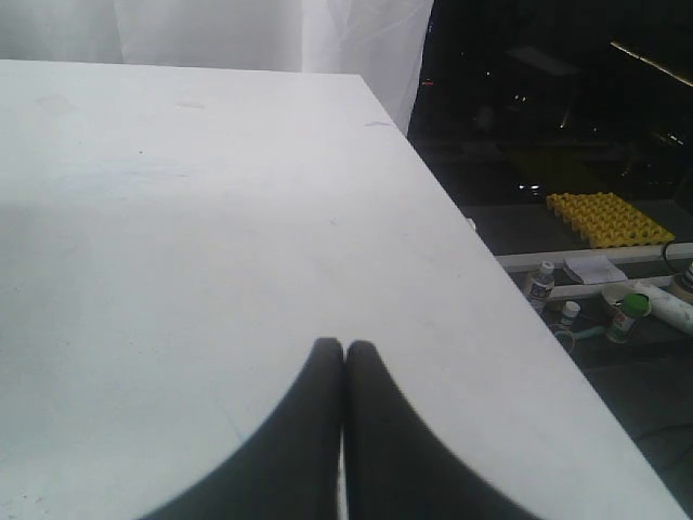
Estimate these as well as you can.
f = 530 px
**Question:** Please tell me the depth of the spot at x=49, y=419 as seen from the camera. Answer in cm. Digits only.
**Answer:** 27.6

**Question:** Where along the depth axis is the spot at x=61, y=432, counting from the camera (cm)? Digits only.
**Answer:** 27.1

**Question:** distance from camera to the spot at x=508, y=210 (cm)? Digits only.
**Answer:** 218.8

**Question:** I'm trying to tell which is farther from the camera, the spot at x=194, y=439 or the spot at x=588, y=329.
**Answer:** spot at x=588, y=329

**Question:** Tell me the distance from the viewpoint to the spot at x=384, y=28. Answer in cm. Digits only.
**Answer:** 82.0

